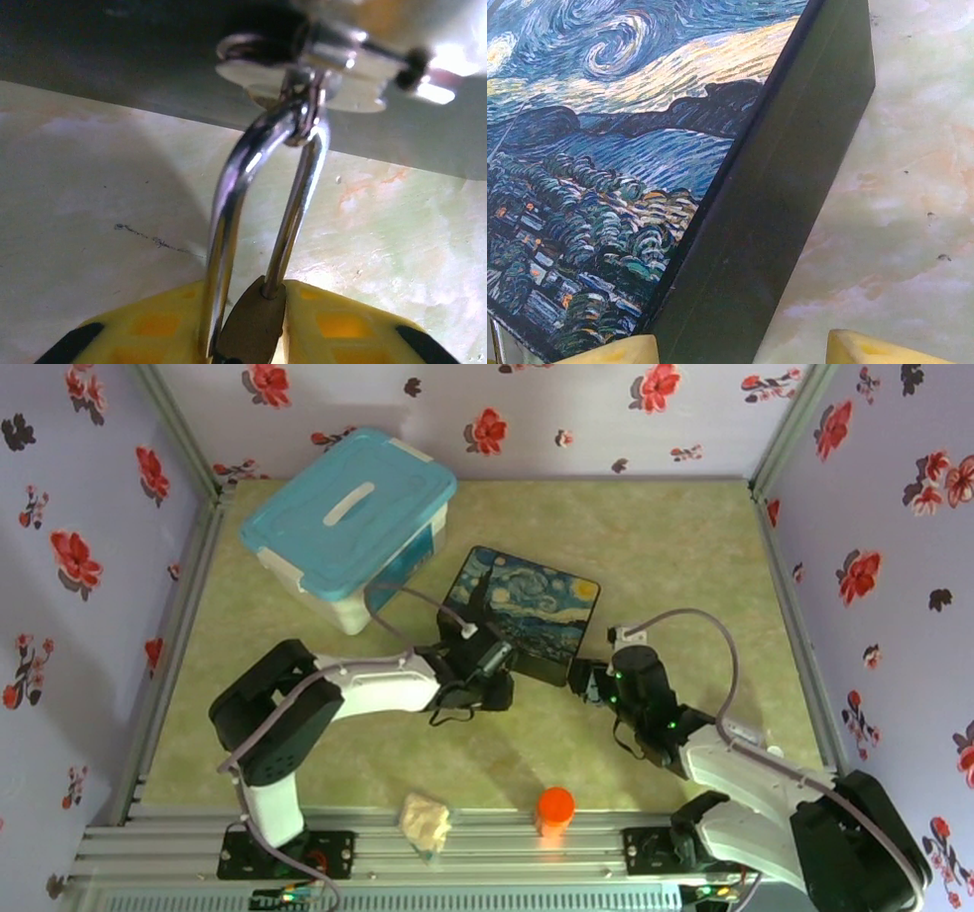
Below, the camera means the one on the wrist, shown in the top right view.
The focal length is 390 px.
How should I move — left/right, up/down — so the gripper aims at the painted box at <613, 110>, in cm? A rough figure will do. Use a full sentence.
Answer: The alignment correction needed for the painted box at <613, 110> in the gripper's own frame is 4 centimeters left and 4 centimeters up.
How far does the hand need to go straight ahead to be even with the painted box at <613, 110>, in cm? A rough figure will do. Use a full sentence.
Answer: The axial distance from the jaws to the painted box at <613, 110> is 6 centimeters.
